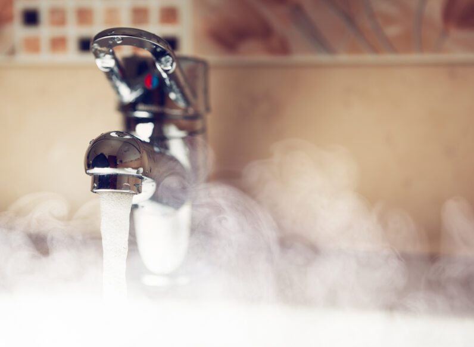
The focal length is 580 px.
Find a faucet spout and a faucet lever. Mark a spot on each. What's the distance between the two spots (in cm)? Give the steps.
Faucet spout: pixel (135, 169), depth ≈ 28.8 cm
Faucet lever: pixel (161, 64), depth ≈ 31.3 cm
Offset across the image ≈ 5.7 cm
Depth offset = 31.3 - 28.8 = 2.5 cm
Straight-line distance = √(offset across the image² + depth offset²) = √(5.7² + 2.5²) = 6.2 cm
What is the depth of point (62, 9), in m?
0.474
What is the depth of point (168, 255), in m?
0.378
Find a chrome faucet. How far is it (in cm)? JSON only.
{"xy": [152, 141], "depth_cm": 36.1}
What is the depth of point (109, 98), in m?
0.482
